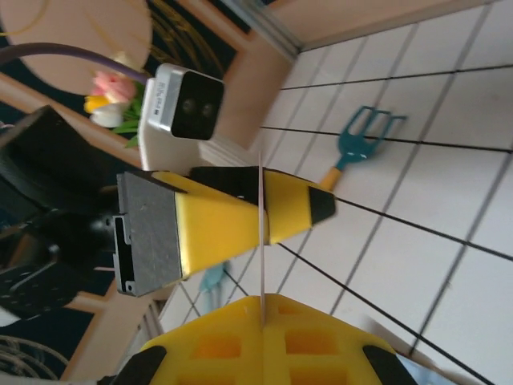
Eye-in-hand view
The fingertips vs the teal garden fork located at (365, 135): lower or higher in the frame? Lower.
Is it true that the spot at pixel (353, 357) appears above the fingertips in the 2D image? No.
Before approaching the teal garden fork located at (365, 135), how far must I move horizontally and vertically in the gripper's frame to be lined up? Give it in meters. Right by 0.154 m, down by 0.054 m.
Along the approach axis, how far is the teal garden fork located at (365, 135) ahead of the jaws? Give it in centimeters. 37.9 cm.
